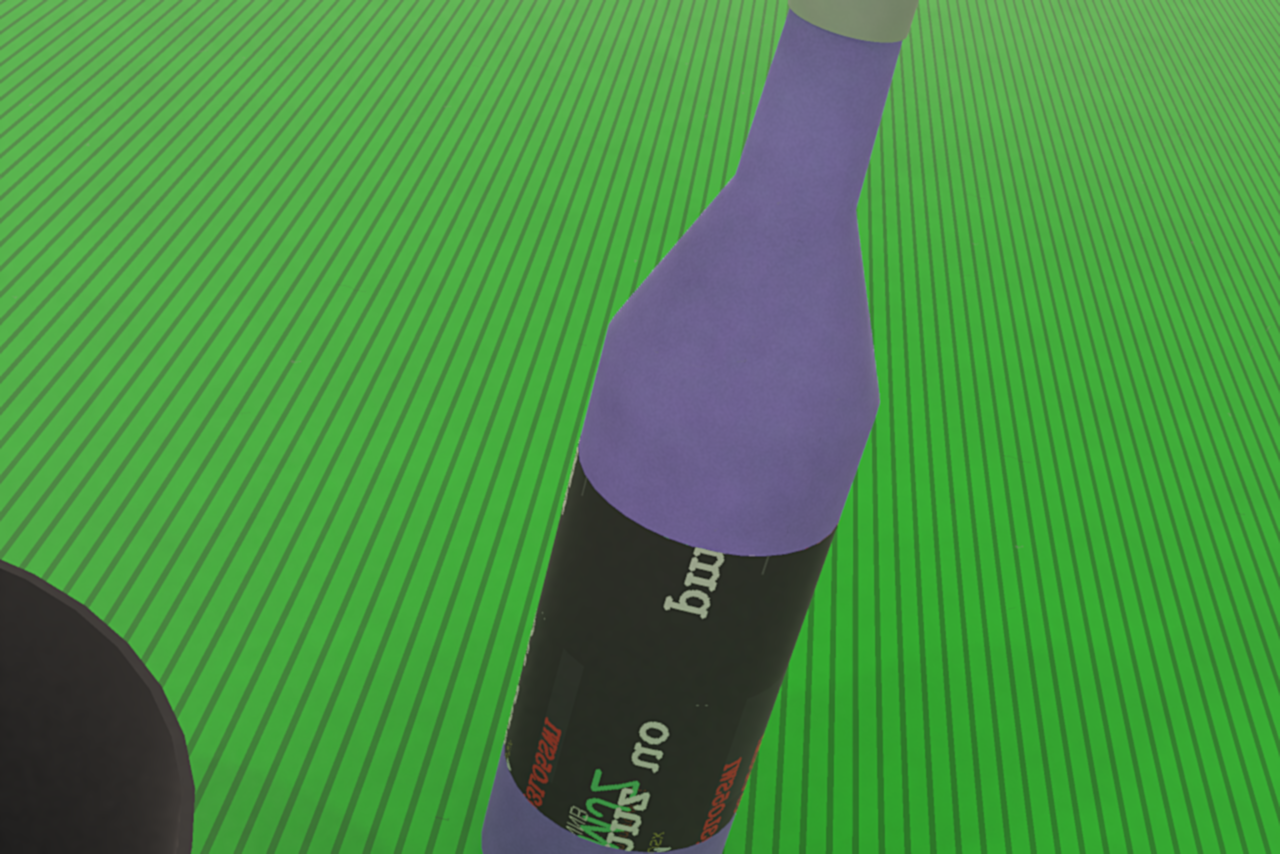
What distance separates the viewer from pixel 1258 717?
2.340 ft

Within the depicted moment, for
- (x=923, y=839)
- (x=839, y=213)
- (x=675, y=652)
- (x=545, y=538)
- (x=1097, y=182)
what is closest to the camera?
(x=839, y=213)

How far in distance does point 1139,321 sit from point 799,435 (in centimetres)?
64.3

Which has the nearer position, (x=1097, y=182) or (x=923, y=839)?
(x=923, y=839)

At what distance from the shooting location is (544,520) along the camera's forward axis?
0.715 metres

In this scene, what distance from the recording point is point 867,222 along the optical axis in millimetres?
1060

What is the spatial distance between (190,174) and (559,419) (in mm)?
265

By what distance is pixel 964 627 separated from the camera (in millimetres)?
720

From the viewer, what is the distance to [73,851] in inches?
18.31

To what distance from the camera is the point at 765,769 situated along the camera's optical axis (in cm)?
61.7

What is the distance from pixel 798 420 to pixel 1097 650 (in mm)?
339

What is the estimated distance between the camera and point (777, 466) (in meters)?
0.443

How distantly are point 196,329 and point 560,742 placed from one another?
354mm

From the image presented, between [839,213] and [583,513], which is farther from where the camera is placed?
[583,513]

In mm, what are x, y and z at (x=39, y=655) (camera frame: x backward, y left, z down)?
(-446, 154, 58)

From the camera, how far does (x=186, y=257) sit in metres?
0.832

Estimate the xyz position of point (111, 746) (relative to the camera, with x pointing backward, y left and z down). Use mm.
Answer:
(-438, 133, 80)

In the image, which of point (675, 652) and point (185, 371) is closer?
point (675, 652)

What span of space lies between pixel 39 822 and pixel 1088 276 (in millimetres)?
766

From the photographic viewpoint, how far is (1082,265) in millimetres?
1081

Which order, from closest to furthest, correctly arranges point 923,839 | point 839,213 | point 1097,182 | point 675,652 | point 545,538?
point 839,213
point 675,652
point 923,839
point 545,538
point 1097,182

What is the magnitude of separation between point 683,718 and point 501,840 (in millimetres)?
88

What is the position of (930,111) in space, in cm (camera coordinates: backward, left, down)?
(-126.2, -21.0, -22.8)
